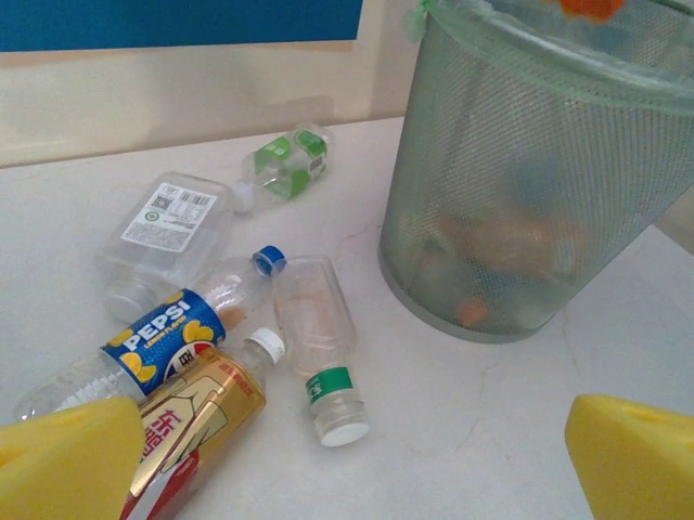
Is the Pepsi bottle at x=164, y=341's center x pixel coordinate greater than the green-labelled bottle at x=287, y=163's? no
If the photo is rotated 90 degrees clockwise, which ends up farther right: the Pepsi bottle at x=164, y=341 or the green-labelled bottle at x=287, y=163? the green-labelled bottle
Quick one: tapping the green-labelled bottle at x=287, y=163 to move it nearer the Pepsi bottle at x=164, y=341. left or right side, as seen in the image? right
